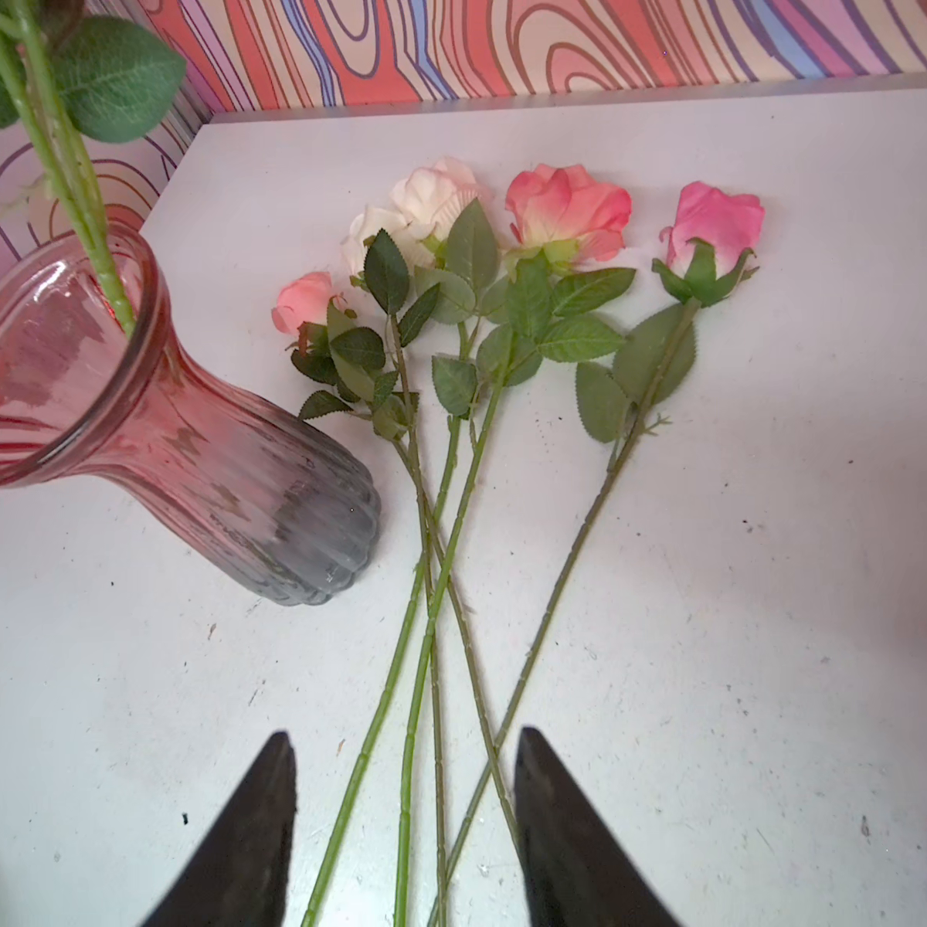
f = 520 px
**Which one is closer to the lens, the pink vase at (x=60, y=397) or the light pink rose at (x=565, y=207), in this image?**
the pink vase

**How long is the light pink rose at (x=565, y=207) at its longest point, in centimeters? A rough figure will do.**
8 centimeters

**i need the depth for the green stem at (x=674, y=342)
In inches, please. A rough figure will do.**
12 inches

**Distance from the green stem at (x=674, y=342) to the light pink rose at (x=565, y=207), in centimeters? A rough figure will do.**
11 centimeters

